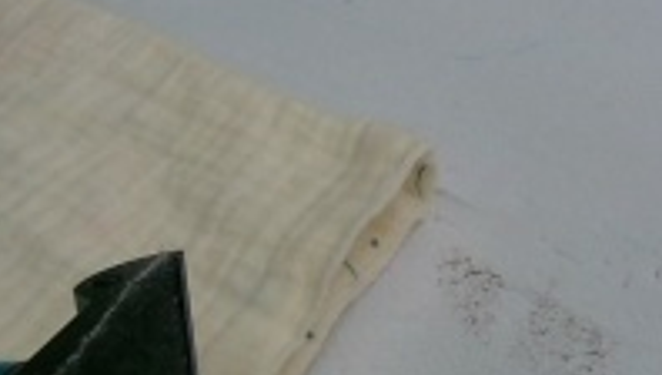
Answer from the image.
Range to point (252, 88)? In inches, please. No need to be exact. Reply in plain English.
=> From the lens, point (252, 88) is about 10 inches away.
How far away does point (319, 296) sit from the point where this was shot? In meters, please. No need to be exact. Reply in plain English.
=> From the lens, point (319, 296) is about 0.18 meters away.
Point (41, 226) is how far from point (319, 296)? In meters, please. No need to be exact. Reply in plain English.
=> Measured point to point, point (319, 296) and point (41, 226) are 0.08 meters apart.
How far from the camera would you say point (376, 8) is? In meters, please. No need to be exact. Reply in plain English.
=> From where the picture was taken, point (376, 8) is about 0.29 meters away.
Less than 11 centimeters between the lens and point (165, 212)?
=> no
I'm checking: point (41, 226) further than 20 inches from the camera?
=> no
